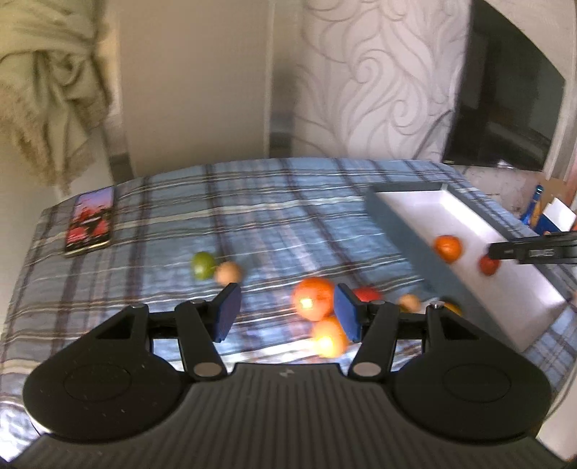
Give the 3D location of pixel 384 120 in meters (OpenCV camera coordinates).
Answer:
(0.253, -0.278, 0.636)

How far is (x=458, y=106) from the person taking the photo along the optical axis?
0.56 meters

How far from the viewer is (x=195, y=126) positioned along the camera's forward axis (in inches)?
18.75

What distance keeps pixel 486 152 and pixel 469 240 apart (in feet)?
1.93

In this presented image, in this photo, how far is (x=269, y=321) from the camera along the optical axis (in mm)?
226

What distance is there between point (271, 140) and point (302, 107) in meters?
0.12

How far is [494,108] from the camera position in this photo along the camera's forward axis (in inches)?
23.31

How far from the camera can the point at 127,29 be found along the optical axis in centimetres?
31.8

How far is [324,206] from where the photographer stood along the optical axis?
0.39 meters

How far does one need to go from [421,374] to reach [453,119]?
29.81 inches

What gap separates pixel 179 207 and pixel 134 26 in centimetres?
35.3

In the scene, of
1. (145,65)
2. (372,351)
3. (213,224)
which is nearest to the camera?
(372,351)

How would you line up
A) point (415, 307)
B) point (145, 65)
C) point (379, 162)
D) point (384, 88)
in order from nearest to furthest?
point (415, 307) < point (145, 65) < point (379, 162) < point (384, 88)

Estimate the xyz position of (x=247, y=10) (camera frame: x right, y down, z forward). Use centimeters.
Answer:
(-7.3, -39.2, 36.9)

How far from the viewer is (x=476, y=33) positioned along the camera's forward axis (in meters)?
0.43

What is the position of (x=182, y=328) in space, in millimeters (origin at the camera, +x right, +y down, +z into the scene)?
(-34, 32, 77)

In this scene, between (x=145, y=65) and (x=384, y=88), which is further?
(x=384, y=88)

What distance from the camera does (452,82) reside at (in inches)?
23.91

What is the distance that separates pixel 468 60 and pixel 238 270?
2.418 ft

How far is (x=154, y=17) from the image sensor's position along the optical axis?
0.32 metres

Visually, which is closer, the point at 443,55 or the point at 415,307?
the point at 415,307

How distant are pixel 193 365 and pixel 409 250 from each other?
0.935 feet

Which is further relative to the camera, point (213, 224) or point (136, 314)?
point (213, 224)
